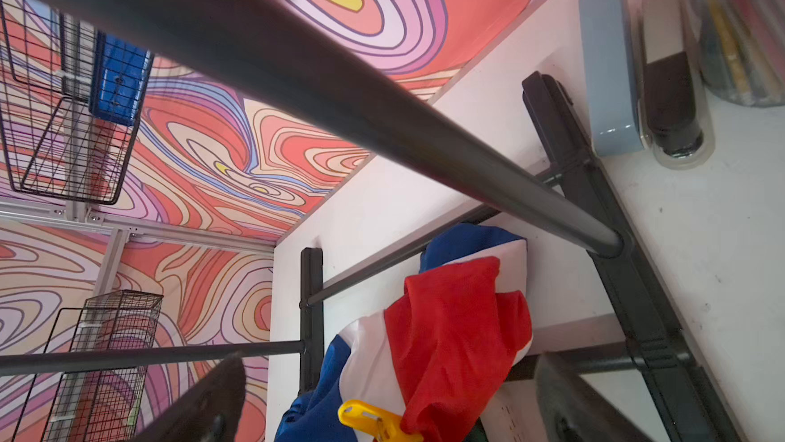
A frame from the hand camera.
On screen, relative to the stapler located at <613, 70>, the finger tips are lower.
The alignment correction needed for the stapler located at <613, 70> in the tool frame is 19.5 centimeters to the right and 6.4 centimeters up.
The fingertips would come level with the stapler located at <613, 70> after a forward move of 22.6 centimeters.
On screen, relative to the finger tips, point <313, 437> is lower.
